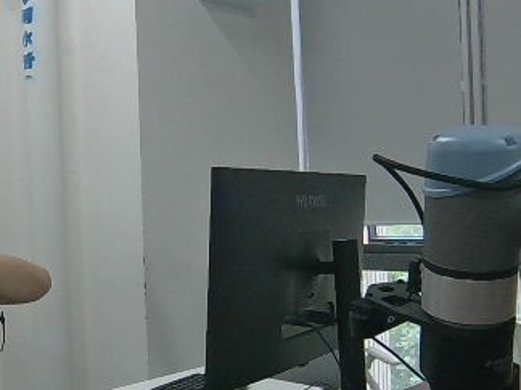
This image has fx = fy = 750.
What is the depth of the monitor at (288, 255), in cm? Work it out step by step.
Actual size ~ 31.6 cm
Edges: (285, 369), (291, 170)
Apparent size = sqrt((291 - 285)**2 + (369 - 170)**2) = 199 px
Depth = focal length * actual size / apparent size = 750 * 31.6 / 199 = 119.1 cm
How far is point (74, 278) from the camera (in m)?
2.702
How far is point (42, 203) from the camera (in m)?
2.653
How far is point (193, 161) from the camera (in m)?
2.658
